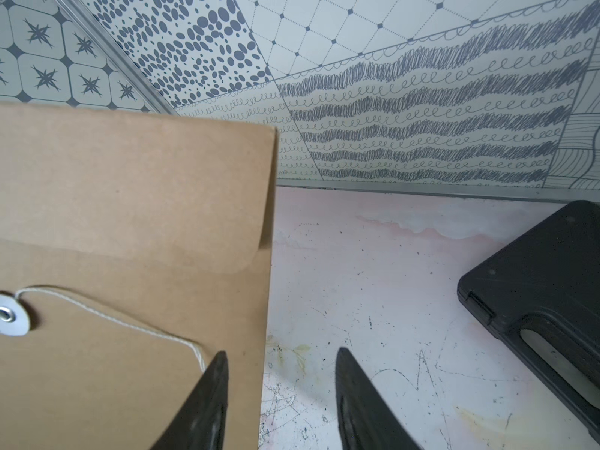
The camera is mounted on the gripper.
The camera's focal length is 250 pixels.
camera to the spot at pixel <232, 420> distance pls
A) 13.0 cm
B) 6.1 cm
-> A
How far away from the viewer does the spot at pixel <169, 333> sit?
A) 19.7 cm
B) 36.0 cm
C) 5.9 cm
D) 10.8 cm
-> D
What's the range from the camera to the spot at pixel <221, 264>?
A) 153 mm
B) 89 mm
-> B
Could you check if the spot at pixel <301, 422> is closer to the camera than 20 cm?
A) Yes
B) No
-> B
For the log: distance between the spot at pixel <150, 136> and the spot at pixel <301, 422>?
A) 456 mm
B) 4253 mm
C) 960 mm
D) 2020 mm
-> A
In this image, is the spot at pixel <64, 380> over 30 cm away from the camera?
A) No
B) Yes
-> A
